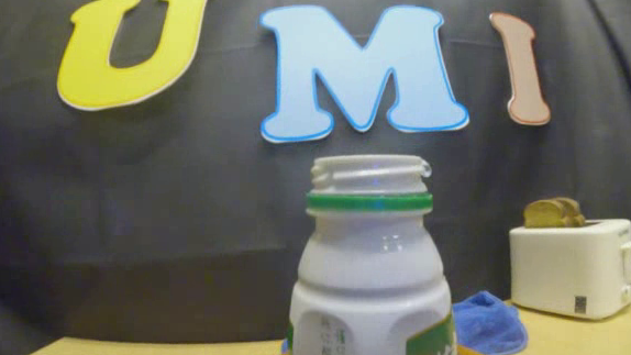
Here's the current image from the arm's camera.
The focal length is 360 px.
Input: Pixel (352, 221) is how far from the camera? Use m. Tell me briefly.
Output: The distance between the lens and pixel (352, 221) is 0.092 meters.
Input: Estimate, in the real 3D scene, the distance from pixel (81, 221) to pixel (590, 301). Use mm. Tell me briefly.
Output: Going straight from pixel (81, 221) to pixel (590, 301) covers 794 millimeters.
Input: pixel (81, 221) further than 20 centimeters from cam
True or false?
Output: true
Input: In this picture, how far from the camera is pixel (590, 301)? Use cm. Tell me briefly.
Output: The distance between the lens and pixel (590, 301) is 33.8 centimeters.
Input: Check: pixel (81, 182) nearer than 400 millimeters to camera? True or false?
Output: false
